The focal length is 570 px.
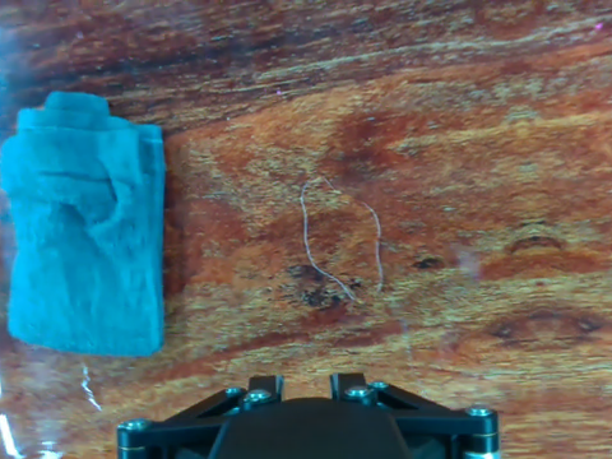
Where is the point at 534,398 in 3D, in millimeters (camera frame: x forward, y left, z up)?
(410, -164, -121)

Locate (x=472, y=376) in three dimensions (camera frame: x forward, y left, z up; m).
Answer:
(0.419, -0.121, -0.107)

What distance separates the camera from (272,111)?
17.69 inches

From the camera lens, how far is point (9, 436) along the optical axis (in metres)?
0.50

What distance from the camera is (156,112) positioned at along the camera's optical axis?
1.538 feet

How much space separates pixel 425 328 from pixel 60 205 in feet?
0.93

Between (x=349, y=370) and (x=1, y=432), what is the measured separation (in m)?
0.31

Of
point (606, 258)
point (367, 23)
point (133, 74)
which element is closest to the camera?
point (606, 258)

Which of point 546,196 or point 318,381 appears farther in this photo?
point 318,381

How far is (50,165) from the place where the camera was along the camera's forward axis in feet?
1.40

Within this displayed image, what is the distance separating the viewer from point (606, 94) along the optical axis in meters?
0.40

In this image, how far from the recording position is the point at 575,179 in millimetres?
404

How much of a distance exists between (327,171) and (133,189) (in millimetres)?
147

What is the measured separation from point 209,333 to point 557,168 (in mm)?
289

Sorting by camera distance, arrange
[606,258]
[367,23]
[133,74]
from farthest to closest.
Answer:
[133,74] > [367,23] > [606,258]

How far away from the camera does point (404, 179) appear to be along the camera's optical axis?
42.8 centimetres

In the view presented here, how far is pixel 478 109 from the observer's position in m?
0.42

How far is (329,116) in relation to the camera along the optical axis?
1.443ft

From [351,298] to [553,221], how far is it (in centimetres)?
15.6

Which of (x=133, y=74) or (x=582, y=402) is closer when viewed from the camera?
(x=582, y=402)

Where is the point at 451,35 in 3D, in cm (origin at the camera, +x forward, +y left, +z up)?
(42.1, -10.6, 14.1)

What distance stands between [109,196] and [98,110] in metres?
0.08

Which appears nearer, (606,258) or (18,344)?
(606,258)
